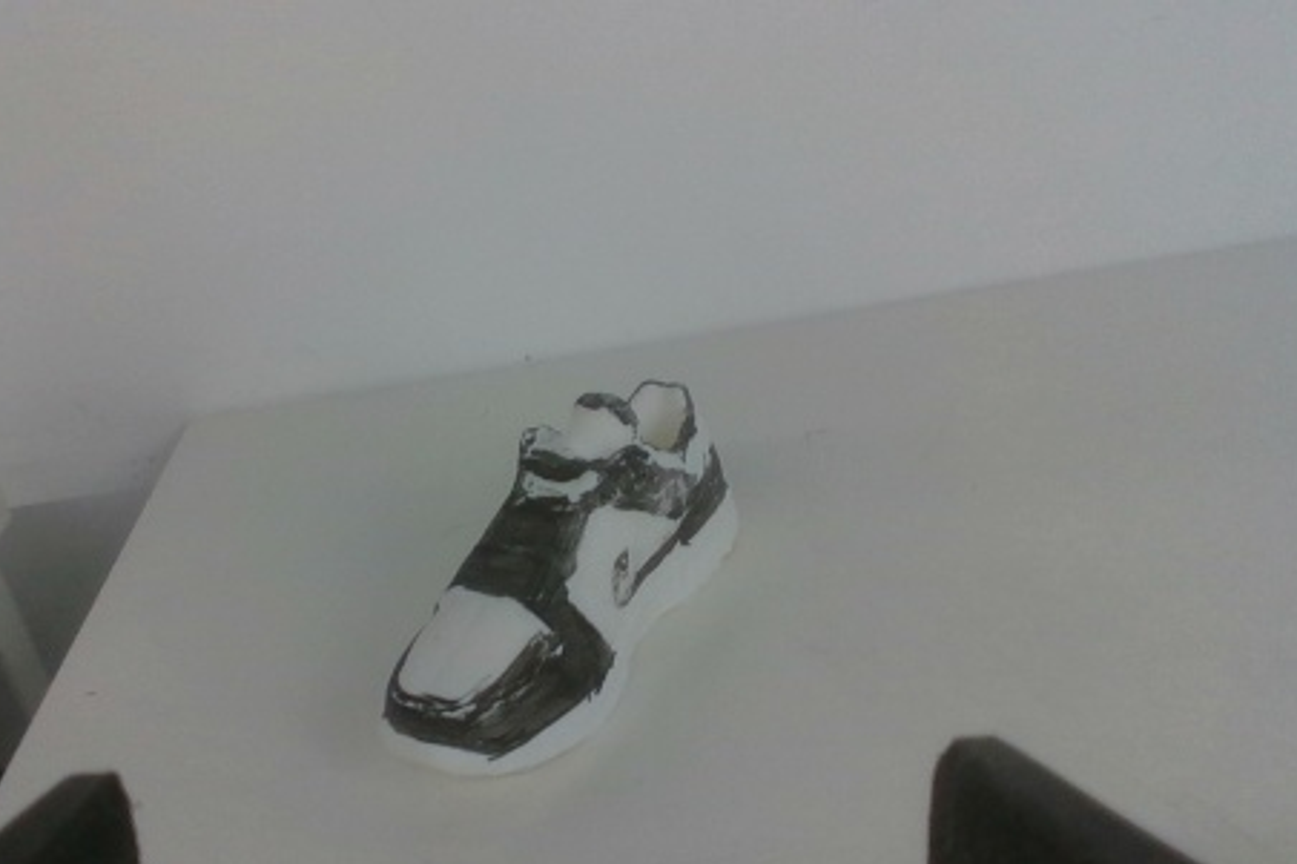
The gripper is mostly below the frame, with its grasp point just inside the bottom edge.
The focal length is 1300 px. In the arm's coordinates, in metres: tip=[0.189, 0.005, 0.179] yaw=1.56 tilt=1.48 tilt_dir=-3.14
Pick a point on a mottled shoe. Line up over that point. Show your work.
Mottled shoe: at (563, 575)
Spot straight below the gripper: below the image
Error right in the image ≈ -0.004 m
Error up in the image ≈ 0.237 m
Image right, in the arm's axes = (cos(yaw), sin(yaw)) = (cos(1.56), sin(1.56)) = (0.011, 1.000)
Image up, in the arm's axes = (-sin(yaw), cos(yaw)) = (-1.000, 0.011)
Move = error right * image right + error up * image up = -0.004 * (0.011, 1.000) + 0.237 * (-1.000, 0.011) = (-0.237, -0.001) m
Target = tip + move = (0.189, 0.005) + (-0.237, -0.001) = (-0.048, 0.004) m
Length of the move = sqrt((-0.237)^2 + (-0.001)^2) = 0.237 m
Already lined up (within 0.02 m)? 0.237 >= 0.02, so no
